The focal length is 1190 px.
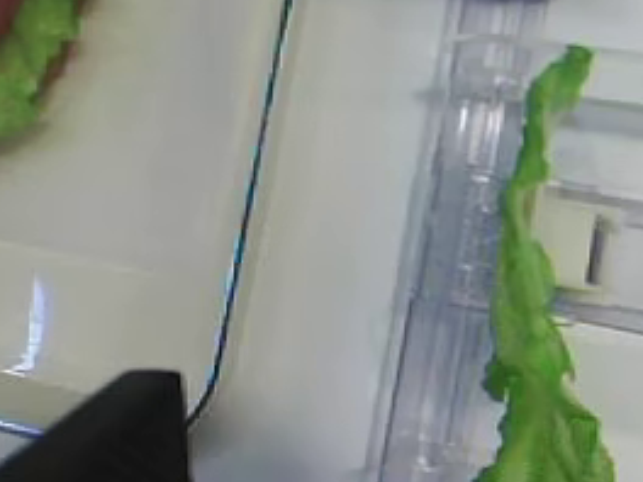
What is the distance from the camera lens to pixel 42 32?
35.4 centimetres

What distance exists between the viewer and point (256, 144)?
35.3 cm

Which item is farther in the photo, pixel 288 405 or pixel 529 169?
pixel 288 405

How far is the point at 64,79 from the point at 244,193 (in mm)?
70

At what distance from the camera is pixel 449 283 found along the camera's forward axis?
330mm

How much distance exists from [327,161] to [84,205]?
0.08 m

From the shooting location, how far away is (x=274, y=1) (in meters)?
0.35

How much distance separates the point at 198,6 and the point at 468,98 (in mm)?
89

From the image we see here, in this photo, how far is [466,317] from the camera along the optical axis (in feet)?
1.07

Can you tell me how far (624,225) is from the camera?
12.27 inches

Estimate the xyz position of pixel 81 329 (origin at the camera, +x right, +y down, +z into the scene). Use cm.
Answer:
(-7.0, 2.6, 37.1)

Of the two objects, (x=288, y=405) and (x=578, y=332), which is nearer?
(x=578, y=332)

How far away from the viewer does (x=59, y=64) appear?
37.8 centimetres

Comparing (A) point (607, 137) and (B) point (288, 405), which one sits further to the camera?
(B) point (288, 405)

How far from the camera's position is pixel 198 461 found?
35.6 cm

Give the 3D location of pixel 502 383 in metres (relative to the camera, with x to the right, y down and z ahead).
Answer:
(0.047, 0.038, 0.311)

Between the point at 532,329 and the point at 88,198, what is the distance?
0.19 m
